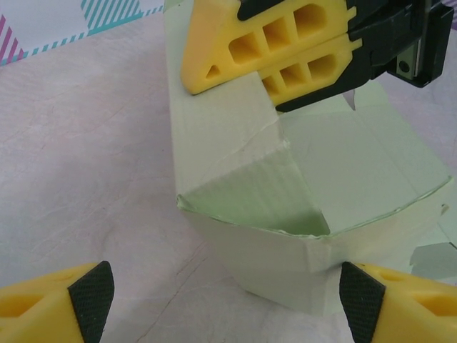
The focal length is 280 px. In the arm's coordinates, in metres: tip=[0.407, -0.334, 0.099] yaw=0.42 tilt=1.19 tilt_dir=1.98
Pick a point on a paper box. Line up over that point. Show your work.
Paper box: at (323, 185)
Spot straight below the gripper: (220, 333)
Offset right in the image ≈ 0.078 m
Offset up in the image ≈ 0.100 m
Image right, in the arm's axes = (cos(yaw), sin(yaw)) = (cos(0.42), sin(0.42)) = (0.913, 0.408)
Image up, in the arm's axes = (-sin(yaw), cos(yaw)) = (-0.408, 0.913)
Move = offset right · image right + offset up · image up = 0.078 · (0.913, 0.408) + 0.100 · (-0.408, 0.913) = (0.030, 0.123) m
Goal = tip + move = (0.407, -0.334) + (0.030, 0.123) = (0.437, -0.211) m
Distance to move = √(0.030² + 0.123²) = 0.127 m
Lined up before the move (within 0.02 m)? 0.127 ≥ 0.02, so no
